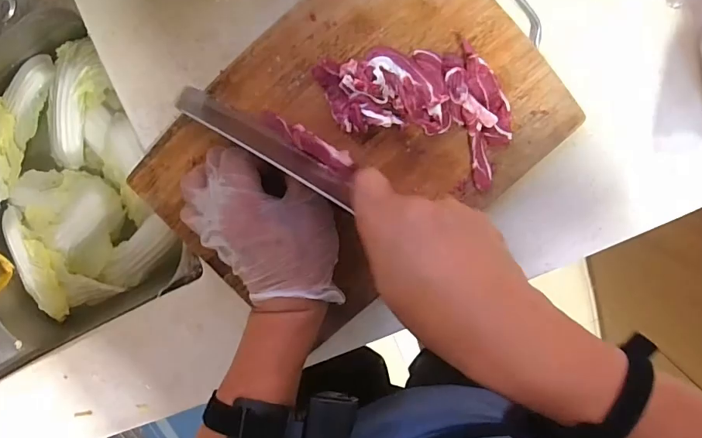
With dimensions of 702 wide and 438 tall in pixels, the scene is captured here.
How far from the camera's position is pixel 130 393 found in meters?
0.424

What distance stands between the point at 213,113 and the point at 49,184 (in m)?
0.273

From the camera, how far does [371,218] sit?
0.282 meters

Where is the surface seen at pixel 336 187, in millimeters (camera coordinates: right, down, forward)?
(-10, -22, 340)

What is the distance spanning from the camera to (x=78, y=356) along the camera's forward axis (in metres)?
0.412

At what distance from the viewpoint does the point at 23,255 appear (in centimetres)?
47.1

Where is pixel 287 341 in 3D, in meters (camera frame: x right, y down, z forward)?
(-0.043, 0.082, 0.311)

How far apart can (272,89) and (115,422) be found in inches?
14.71

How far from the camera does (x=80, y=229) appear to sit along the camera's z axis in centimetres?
46.9

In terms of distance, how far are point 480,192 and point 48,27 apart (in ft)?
1.574

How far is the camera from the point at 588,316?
4.325 ft

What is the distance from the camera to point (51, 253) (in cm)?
47.4

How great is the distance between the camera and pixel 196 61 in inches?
14.59

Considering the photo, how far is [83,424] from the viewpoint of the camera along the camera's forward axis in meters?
0.428

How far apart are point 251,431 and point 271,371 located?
0.141 ft

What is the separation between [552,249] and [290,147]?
23.9 cm

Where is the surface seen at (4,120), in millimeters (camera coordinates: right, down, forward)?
(-391, -139, 443)

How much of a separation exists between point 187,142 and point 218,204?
0.085 meters
